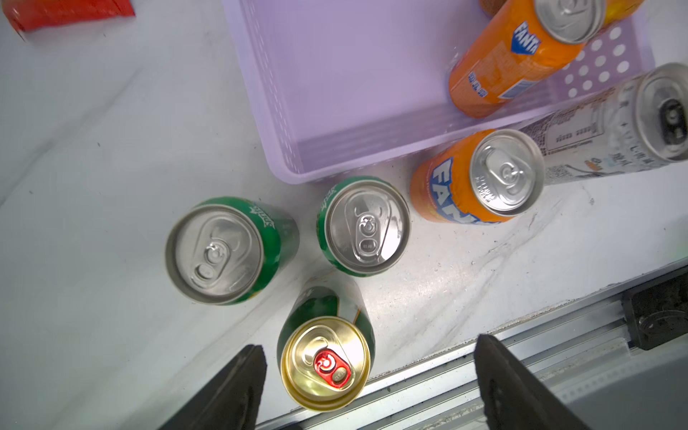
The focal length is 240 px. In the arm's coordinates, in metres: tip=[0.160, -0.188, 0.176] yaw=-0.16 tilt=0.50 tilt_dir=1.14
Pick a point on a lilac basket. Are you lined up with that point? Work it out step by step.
Lilac basket: pixel (345, 66)
Going straight down, the gripper lands at: (338, 296)
Offset right in the image ≈ 0.016 m
Offset up in the image ≈ 0.198 m
Image right, in the arm's axes = (cos(yaw), sin(yaw)) = (cos(-0.16), sin(-0.16)) = (0.987, -0.159)
Image up, in the arm's axes = (-sin(yaw), cos(yaw)) = (0.159, 0.987)
Move = offset right × image right + offset up × image up = 0.016 × (0.987, -0.159) + 0.198 × (0.159, 0.987) = (0.047, 0.193) m
Goal = tip + move = (0.160, -0.188) + (0.047, 0.193) = (0.207, 0.005) m
Distance to move = √(0.047² + 0.193²) = 0.199 m
Lined up (within 0.02 m)? 0.199 ≥ 0.02, so no
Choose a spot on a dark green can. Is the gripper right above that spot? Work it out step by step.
Dark green can: pixel (233, 242)
Going straight down, the gripper lands at: (338, 296)
Offset right in the image ≈ -0.061 m
Offset up in the image ≈ 0.036 m
Image right, in the arm's axes = (cos(yaw), sin(yaw)) = (cos(-0.16), sin(-0.16)) = (0.987, -0.159)
Image up, in the arm's axes = (-sin(yaw), cos(yaw)) = (0.159, 0.987)
Move = offset right × image right + offset up × image up = -0.061 × (0.987, -0.159) + 0.036 × (0.159, 0.987) = (-0.054, 0.045) m
Goal = tip + move = (0.160, -0.188) + (-0.054, 0.045) = (0.106, -0.143) m
Distance to move = √((-0.054)² + 0.045²) = 0.070 m
Lined up (within 0.02 m)? 0.070 ≥ 0.02, so no
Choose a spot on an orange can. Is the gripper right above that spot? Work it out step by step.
Orange can: pixel (478, 184)
Going straight down, the gripper lands at: (338, 296)
Offset right in the image ≈ 0.090 m
Offset up in the image ≈ 0.069 m
Image right, in the arm's axes = (cos(yaw), sin(yaw)) = (cos(-0.16), sin(-0.16)) = (0.987, -0.159)
Image up, in the arm's axes = (-sin(yaw), cos(yaw)) = (0.159, 0.987)
Move = offset right × image right + offset up × image up = 0.090 × (0.987, -0.159) + 0.069 × (0.159, 0.987) = (0.100, 0.054) m
Goal = tip + move = (0.160, -0.188) + (0.100, 0.054) = (0.260, -0.134) m
Distance to move = √(0.100² + 0.054²) = 0.114 m
Lined up (within 0.02 m)? 0.114 ≥ 0.02, so no
